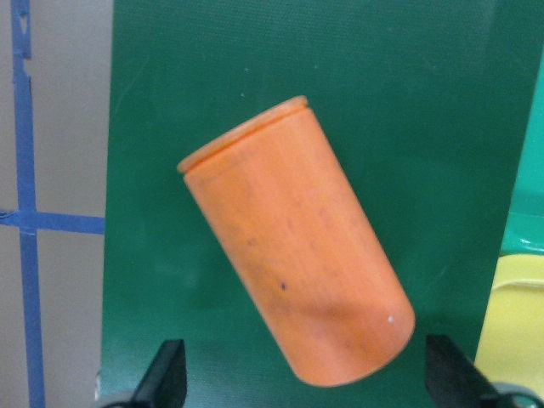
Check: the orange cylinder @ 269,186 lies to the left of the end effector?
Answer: Yes.
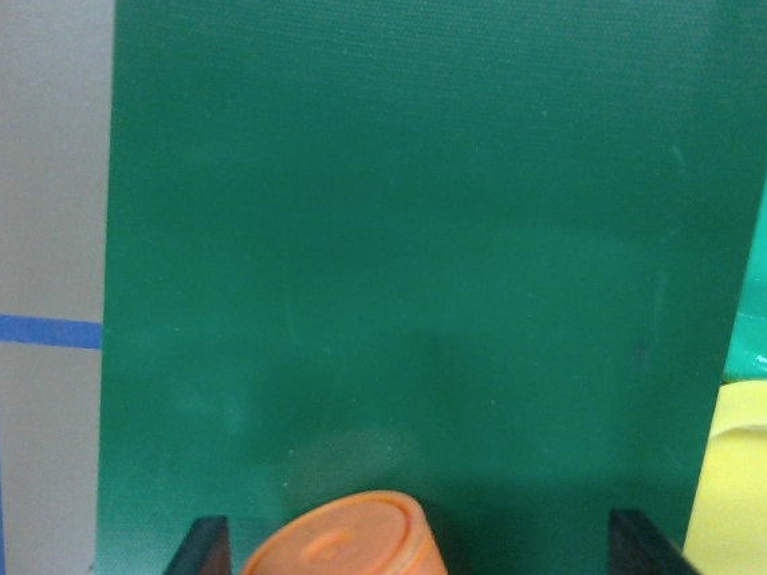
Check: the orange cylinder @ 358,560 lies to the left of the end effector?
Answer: Yes.
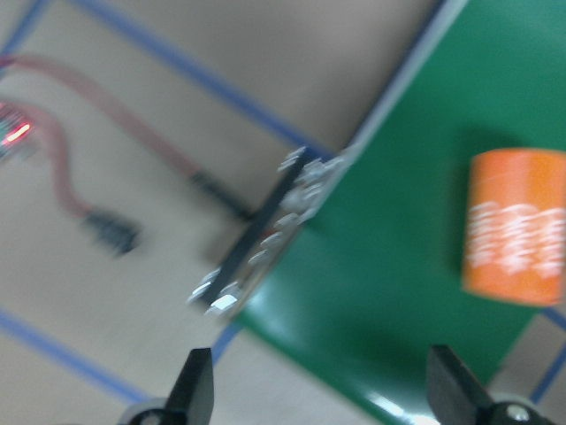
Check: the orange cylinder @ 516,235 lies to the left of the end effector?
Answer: No.
